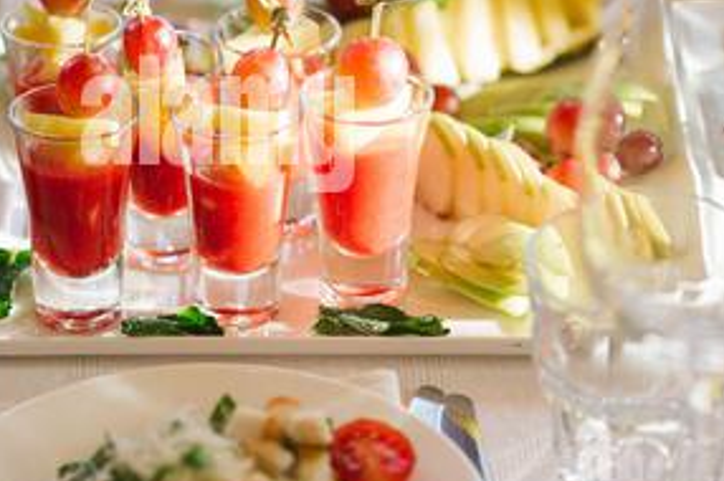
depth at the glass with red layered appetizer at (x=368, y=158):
1065 millimeters.
